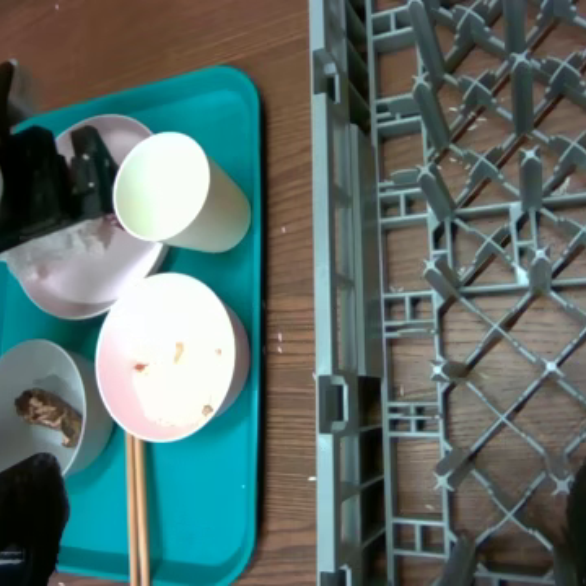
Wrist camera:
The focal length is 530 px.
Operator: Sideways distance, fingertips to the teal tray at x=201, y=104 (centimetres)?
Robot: 10.3 cm to the left
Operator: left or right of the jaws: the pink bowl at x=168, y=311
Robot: left
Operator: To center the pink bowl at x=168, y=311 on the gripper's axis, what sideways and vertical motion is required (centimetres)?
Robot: 11.4 cm to the left and 11.1 cm down
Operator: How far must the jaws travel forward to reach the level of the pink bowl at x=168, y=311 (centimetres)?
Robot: 28.8 cm
